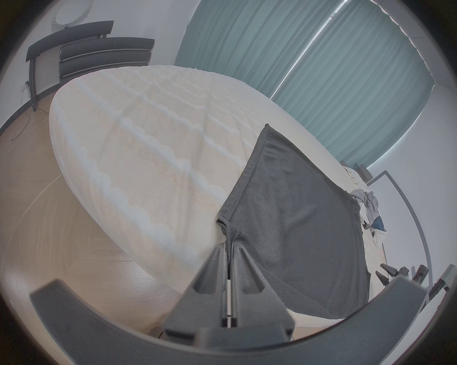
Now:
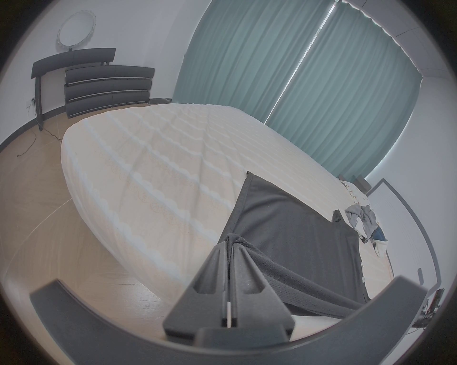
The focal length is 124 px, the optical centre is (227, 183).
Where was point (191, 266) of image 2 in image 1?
[190, 231]
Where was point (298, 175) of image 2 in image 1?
[306, 149]
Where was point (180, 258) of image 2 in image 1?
[174, 220]
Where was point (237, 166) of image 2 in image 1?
[246, 127]
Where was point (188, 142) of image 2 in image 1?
[190, 97]
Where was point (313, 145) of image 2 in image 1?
[318, 128]
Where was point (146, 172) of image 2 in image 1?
[138, 118]
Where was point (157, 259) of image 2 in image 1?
[141, 220]
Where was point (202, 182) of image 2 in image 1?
[206, 133]
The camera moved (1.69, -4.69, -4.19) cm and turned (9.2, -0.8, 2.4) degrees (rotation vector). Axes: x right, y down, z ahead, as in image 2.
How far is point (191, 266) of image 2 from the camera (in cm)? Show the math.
Match in image 1: (190, 231)
Lens distortion: too large to triangulate
Depth ≈ 14.2 cm
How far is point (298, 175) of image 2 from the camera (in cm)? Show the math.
Match in image 1: (306, 149)
Lens distortion: too large to triangulate
Depth ≈ 55.5 cm
